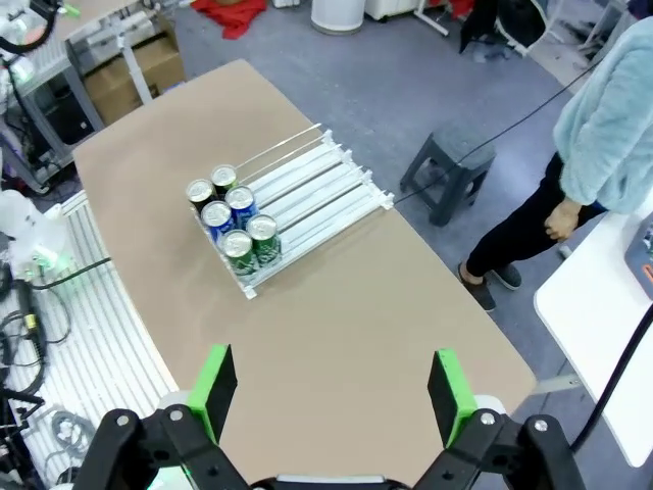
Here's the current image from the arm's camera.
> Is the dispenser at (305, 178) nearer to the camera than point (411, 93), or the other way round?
The dispenser at (305, 178)
